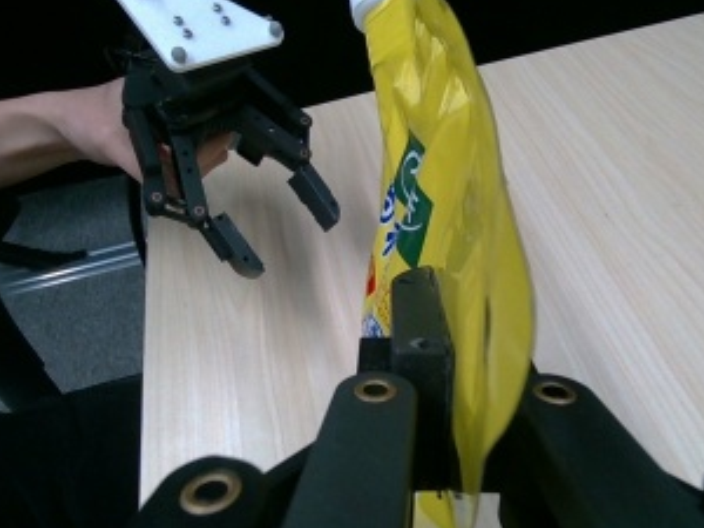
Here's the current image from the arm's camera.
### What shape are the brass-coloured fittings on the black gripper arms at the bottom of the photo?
Round rings

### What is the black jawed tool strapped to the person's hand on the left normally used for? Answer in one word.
Gripping

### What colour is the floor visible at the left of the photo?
Dark grey

### What's the z-distance of the surface at 264,134 from the camera? (in cm) Return JSON.
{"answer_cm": 31.3}

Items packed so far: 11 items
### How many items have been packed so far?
11 items have been packed so far.

